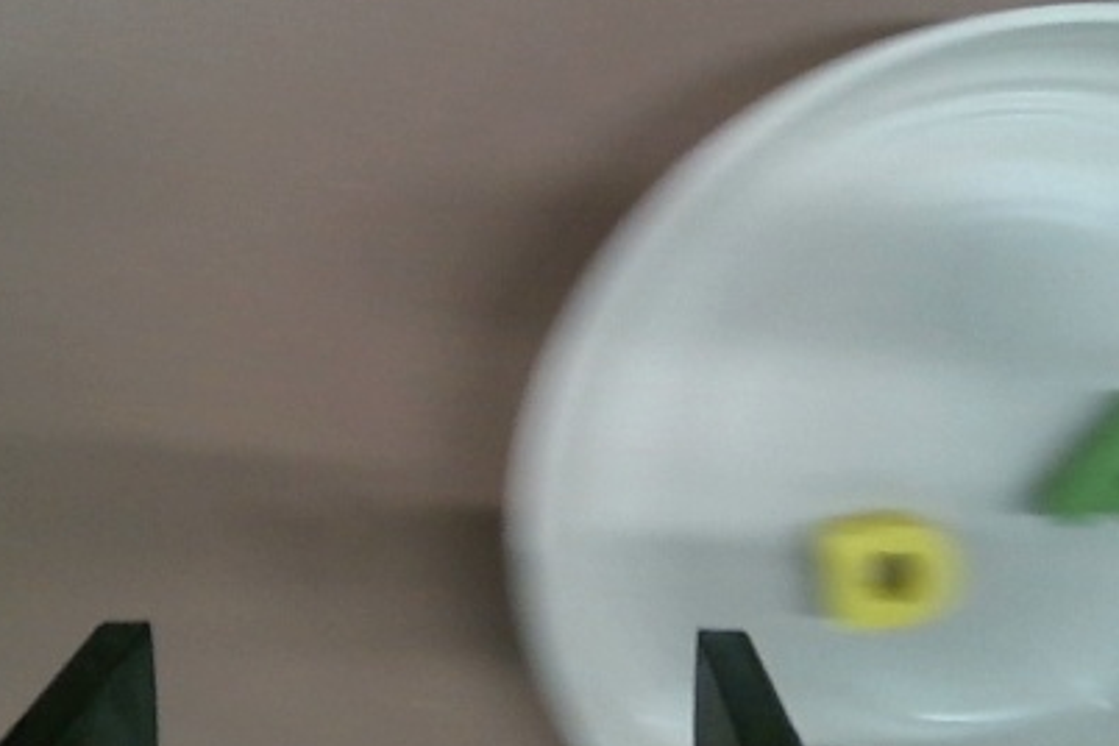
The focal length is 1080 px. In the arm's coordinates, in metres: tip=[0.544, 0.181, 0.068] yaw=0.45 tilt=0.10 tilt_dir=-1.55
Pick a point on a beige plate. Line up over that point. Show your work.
Beige plate: at (719, 327)
Going straight down, the gripper lands at: (464, 476)
Gap right in the picture ≈ 0.053 m
Gap up in the picture ≈ 0.037 m
Picture right, in the arm's axes = (cos(yaw), sin(yaw)) = (cos(0.45), sin(0.45)) = (0.900, 0.435)
Picture up, in the arm's axes = (-sin(yaw), cos(yaw)) = (-0.435, 0.900)
Move = gap right × picture right + gap up × picture up = 0.053 × (0.900, 0.435) + 0.037 × (-0.435, 0.900) = (0.032, 0.056) m
Goal = tip + move = (0.544, 0.181) + (0.032, 0.056) = (0.576, 0.237) m
Distance to move = √(0.032² + 0.056²) = 0.064 m
Lined up to begin with (within 0.02 m)? 0.064 ≥ 0.02, so no
